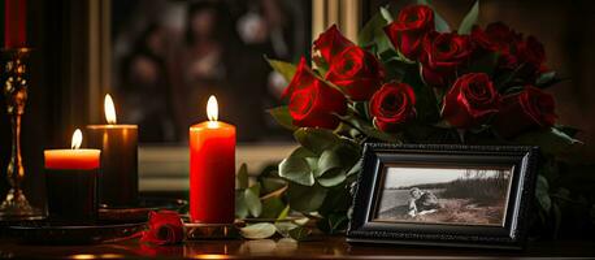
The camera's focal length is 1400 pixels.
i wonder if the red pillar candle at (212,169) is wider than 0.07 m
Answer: no
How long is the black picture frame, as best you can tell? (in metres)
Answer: 0.2
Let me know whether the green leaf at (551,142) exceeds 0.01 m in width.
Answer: yes
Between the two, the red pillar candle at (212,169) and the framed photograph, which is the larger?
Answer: framed photograph
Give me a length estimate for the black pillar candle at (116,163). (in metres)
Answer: 0.1
